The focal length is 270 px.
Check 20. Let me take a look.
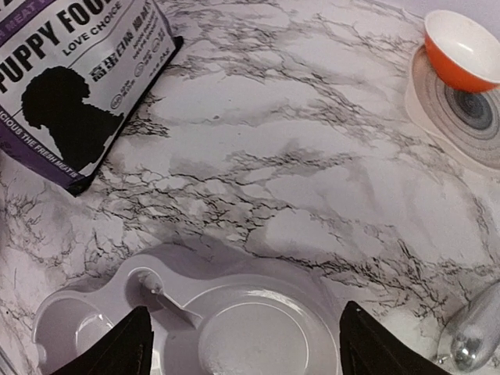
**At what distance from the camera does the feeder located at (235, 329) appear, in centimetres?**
20.2 cm, roughly.

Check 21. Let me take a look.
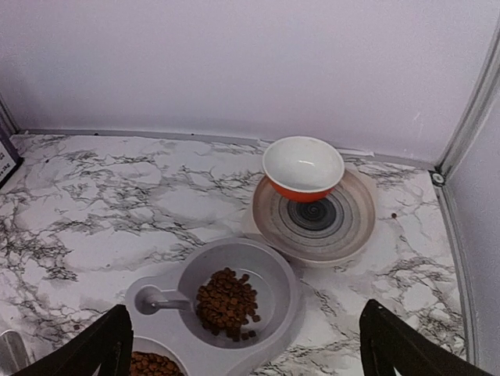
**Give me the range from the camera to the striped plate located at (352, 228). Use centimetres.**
Roughly 36.1 cm from the viewpoint.

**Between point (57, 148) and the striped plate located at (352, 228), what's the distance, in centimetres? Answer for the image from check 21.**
Roughly 64.7 cm in a straight line.

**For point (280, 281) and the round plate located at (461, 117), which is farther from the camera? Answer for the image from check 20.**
It's the round plate located at (461, 117).

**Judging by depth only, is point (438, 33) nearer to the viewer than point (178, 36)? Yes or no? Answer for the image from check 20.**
yes

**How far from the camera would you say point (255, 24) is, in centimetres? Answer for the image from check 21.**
Its depth is about 36.7 cm.

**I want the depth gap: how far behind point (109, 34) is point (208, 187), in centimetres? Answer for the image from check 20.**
7.6 cm behind.

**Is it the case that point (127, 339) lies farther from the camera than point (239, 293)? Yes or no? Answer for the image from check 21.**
no

